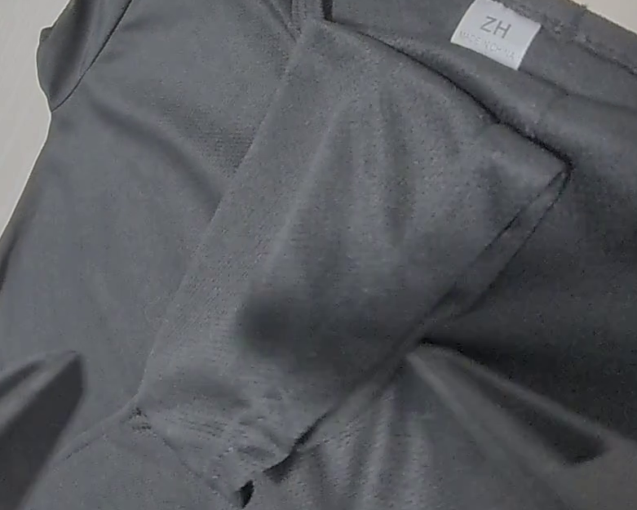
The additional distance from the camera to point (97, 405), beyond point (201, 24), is 1.4 inches.
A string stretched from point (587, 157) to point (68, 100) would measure 11.7 inches.
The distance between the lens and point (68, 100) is 9.7 inches.
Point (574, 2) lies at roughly 3.5 inches from the camera.
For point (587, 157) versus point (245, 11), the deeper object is point (245, 11).
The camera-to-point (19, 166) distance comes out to 13.2 inches.
